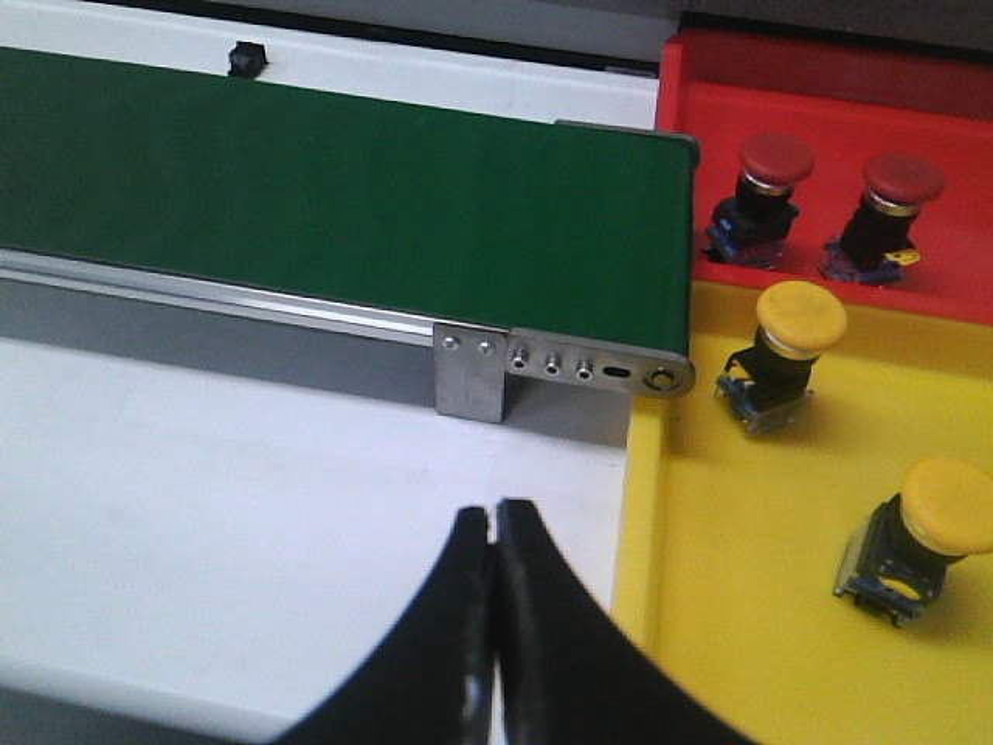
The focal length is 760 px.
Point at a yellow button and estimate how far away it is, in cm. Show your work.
Position in the image: (947, 495)
Edge pixels: (946, 458), (946, 553)
Span in pixels = 553 − 458 = 95 px
Physical span ≈ 3.5 cm
Depth = focal length × physical span ÷ span in pixels = 760 × 3.5 ÷ 95 = 28.0 cm
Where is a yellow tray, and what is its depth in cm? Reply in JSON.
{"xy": [739, 520], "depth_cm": 34.8}
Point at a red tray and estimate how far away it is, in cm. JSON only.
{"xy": [860, 101], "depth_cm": 55.1}
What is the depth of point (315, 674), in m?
0.304
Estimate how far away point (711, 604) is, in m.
0.324
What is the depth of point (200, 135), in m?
0.401
